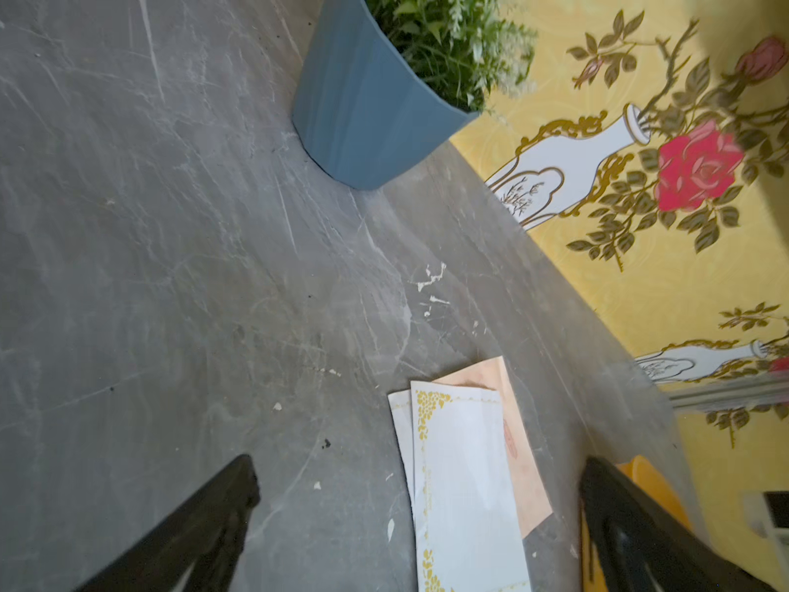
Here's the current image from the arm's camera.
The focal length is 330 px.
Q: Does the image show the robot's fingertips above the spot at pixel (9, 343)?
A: No
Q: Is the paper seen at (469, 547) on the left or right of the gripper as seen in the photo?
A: right
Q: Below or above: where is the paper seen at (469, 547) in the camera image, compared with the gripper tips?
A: Below
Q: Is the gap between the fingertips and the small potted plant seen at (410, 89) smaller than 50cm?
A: Yes
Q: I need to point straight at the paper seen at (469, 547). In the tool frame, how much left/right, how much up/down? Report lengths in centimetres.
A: 4.0 right and 17.9 down
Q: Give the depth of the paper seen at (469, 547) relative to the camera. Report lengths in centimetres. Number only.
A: 24.0
